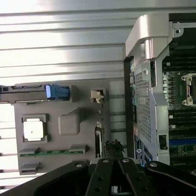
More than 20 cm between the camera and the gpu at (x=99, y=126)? Yes
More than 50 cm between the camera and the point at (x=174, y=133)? No
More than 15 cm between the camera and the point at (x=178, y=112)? Yes
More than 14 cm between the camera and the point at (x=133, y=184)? No
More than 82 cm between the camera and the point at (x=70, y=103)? No
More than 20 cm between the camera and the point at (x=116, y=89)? Yes
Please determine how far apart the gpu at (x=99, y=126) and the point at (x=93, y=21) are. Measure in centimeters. About 24.1 cm
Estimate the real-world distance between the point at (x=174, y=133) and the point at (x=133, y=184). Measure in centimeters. About 32.0 cm
